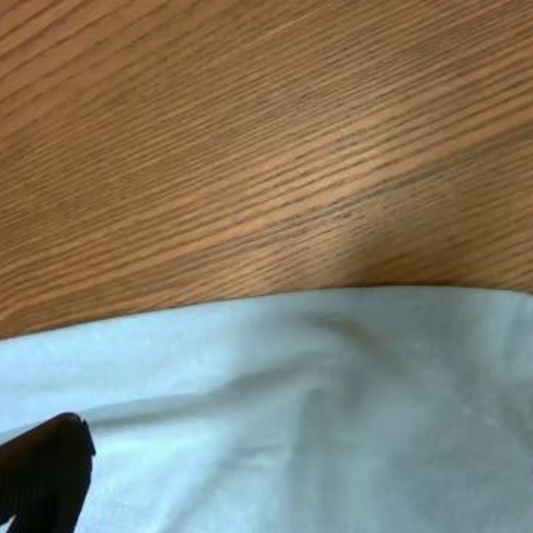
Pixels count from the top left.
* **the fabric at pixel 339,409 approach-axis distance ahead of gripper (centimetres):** 10.5
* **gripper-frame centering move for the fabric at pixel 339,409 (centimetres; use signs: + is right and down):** [+1.1, +8.4]
